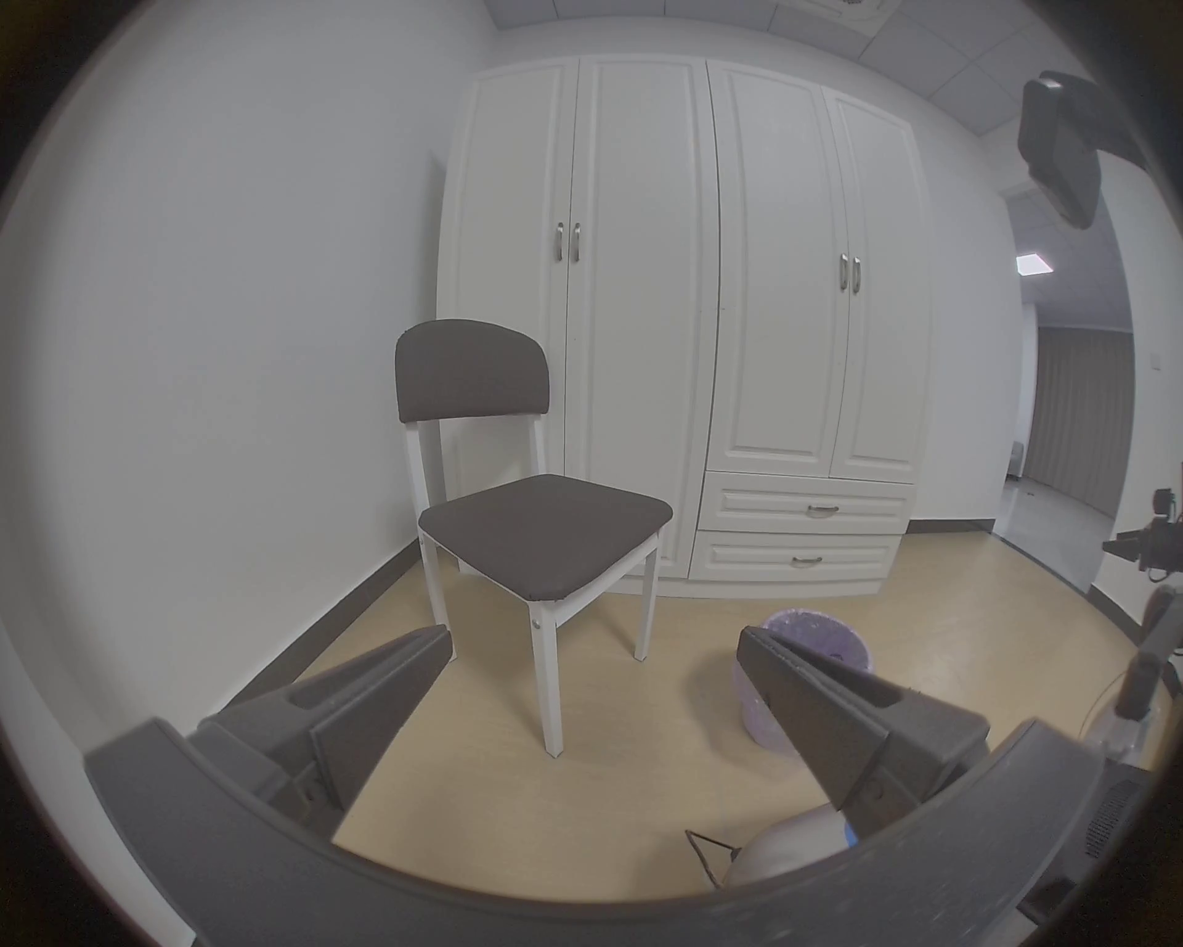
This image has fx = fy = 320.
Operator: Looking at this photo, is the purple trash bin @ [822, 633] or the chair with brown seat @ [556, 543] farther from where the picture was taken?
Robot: the purple trash bin
